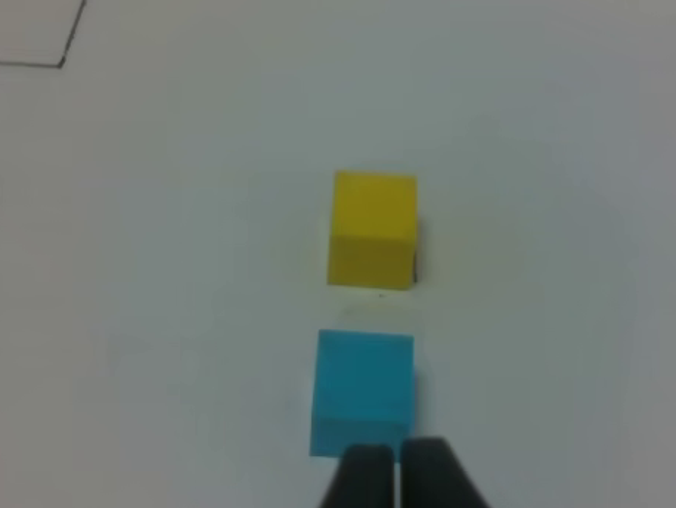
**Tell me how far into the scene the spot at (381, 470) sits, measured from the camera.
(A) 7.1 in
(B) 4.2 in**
B

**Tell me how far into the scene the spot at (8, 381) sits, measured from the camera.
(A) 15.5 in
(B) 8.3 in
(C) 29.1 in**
A

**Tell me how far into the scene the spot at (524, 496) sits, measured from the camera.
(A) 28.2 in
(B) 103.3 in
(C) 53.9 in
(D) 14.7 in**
D

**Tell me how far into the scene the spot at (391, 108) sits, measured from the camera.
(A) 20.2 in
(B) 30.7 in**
A

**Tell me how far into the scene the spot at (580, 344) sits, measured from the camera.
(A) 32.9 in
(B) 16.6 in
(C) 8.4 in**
B

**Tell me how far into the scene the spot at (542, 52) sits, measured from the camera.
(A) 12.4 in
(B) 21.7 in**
B

